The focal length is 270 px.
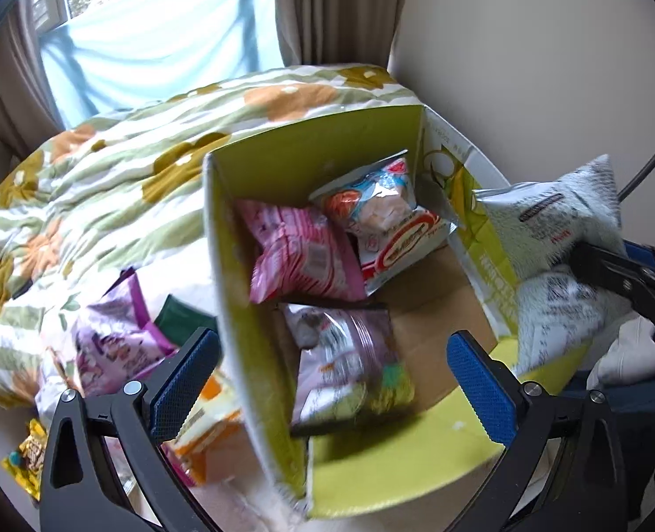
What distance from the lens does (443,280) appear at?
290 millimetres

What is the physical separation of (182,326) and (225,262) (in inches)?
5.20

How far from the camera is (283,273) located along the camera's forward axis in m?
0.225

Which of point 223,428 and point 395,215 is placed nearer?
point 223,428

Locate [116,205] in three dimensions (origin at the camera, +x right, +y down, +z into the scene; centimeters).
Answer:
(-59.9, -16.3, 58.1)

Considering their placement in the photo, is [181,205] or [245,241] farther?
[181,205]

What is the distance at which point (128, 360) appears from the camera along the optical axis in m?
0.201

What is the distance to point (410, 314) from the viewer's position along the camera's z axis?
0.905ft

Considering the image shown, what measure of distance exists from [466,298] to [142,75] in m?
1.544

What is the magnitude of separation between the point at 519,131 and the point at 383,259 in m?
0.716

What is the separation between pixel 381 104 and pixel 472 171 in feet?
2.246

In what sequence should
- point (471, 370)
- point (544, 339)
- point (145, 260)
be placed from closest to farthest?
point (471, 370)
point (544, 339)
point (145, 260)

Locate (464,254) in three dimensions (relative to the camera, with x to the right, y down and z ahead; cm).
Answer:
(15.7, -1.2, 28.3)

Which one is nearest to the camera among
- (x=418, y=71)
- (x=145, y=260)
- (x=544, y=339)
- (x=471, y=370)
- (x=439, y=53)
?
(x=471, y=370)

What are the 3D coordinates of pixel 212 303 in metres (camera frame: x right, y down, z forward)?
(-0.129, 0.043, 0.285)

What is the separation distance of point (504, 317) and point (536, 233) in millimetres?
175

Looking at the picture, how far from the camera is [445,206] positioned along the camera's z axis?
0.294 meters

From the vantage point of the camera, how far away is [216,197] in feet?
0.703

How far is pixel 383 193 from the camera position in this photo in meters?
0.242

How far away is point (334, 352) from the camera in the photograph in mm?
192

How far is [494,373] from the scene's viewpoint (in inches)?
2.90

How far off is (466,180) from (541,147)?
1.881 feet

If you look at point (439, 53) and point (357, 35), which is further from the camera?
point (357, 35)
